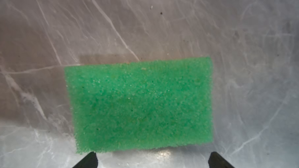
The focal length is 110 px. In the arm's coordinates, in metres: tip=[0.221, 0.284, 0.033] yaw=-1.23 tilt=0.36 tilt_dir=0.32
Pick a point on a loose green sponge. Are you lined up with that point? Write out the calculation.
Loose green sponge: pixel (139, 104)
Where the gripper would land: (153, 144)
Offset right in the image ≈ -0.013 m
Offset up in the image ≈ 0.039 m
Image right, in the arm's axes = (cos(yaw), sin(yaw)) = (cos(-1.23), sin(-1.23)) = (0.334, -0.942)
Image up, in the arm's axes = (-sin(yaw), cos(yaw)) = (0.942, 0.334)
Move = offset right * image right + offset up * image up = -0.013 * (0.334, -0.942) + 0.039 * (0.942, 0.334) = (0.032, 0.025) m
Target = tip + move = (0.221, 0.284) + (0.032, 0.025) = (0.253, 0.309) m
Distance to move = sqrt(0.032^2 + 0.025^2) = 0.041 m
Lined up (within 0.02 m)? 0.041 >= 0.02, so no
